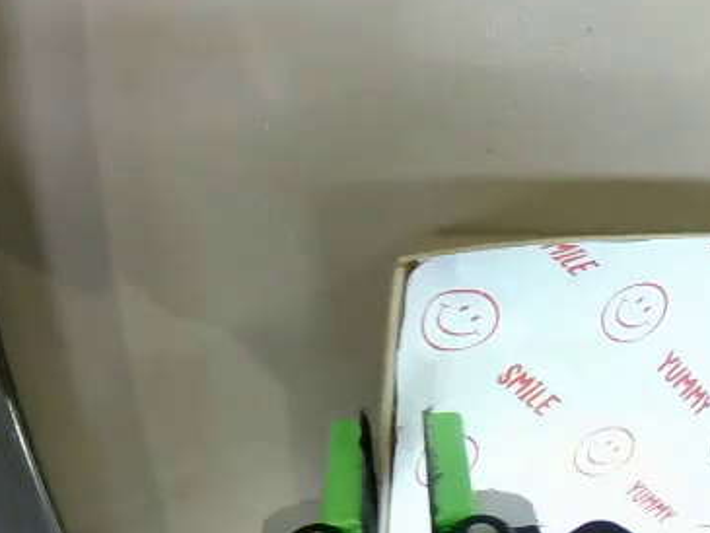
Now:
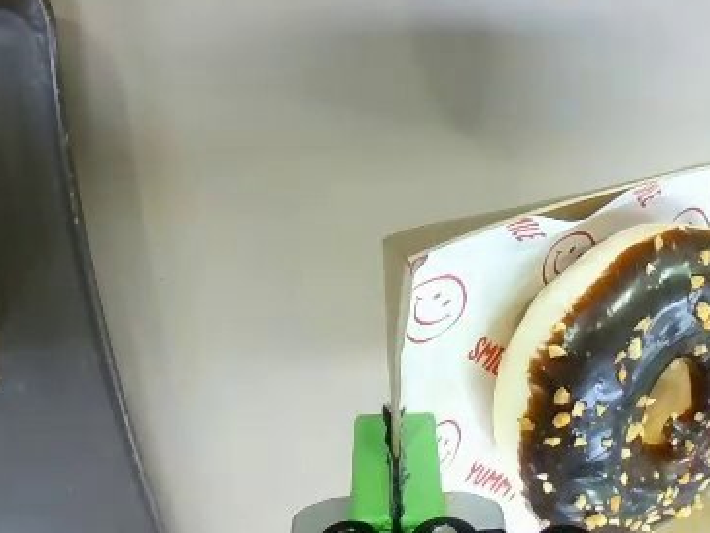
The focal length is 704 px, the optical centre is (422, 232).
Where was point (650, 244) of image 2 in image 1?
moved
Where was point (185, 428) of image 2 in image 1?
[128, 343]
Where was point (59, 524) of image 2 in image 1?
out of view
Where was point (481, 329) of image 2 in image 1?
moved
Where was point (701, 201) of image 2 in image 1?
moved
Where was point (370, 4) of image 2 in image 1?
out of view
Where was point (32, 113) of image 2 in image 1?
out of view
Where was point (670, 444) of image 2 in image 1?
out of view
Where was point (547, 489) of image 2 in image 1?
out of view
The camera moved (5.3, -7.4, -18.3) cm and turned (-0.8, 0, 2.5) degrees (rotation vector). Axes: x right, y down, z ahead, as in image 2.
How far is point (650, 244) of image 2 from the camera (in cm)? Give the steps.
Same point in image 1: it moved, so can't triangulate
Estimated depth ≈ 15.9 cm
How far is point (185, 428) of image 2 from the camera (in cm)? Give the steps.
Same point in image 1: (128, 343)
Lens distortion: too large to triangulate
Estimated depth ≈ 34.0 cm
